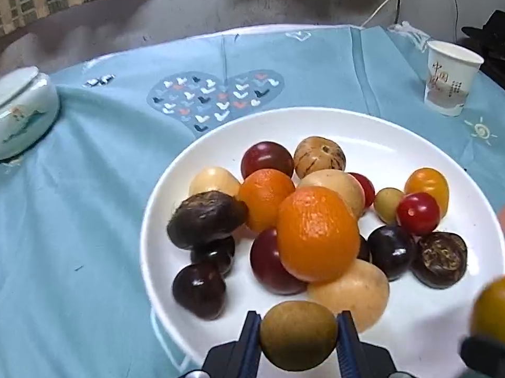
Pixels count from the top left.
Q1. What distance separates the larger orange-yellow round citrus fruit at (318,241) from the small tan-yellow oval fruit at (298,331)?
A1. Around 4.9cm, point to point.

Q2. Give an estimate of the distance between the white plate at (423,324) and the white paper cup at (453,66).
A2. 29.3cm or so.

Q3. Ignore everything else; how wide is the larger orange-yellow round citrus fruit at (318,241)?
A3. That'd be about 3.9cm.

